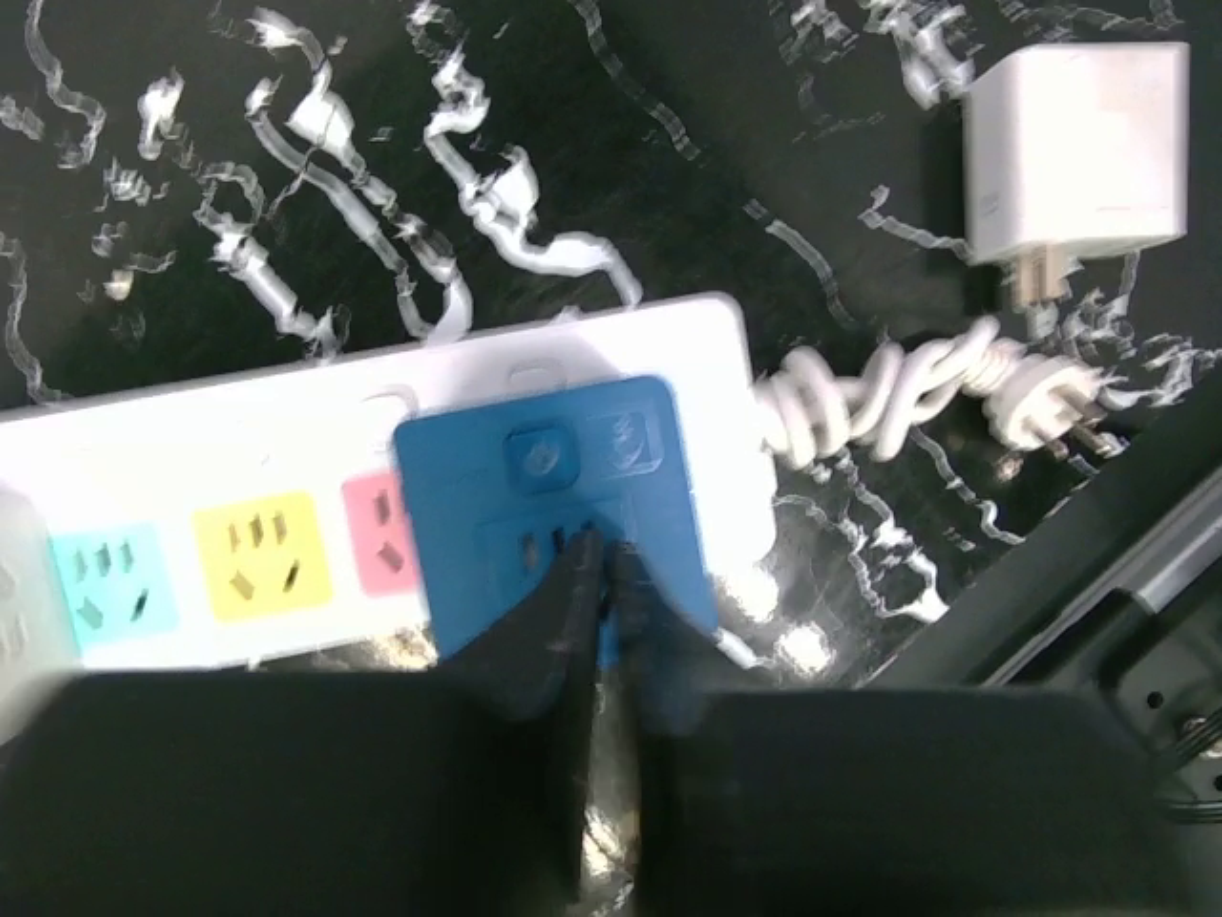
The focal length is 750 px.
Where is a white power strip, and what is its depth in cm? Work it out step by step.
Location: (222, 516)
Opposite edges: (366, 357), (412, 624)
Size in the image = √((412 − 366)² + (624 − 357)²) = 271 px
Real size ≈ 7.6 cm
Depth = focal length × real size / size in the image = 750 × 7.6 / 271 = 21.0 cm
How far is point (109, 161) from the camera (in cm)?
22.4
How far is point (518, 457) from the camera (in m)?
0.147
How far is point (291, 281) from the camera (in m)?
0.230
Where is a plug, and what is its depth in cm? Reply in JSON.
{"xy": [1075, 128], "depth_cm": 21.7}
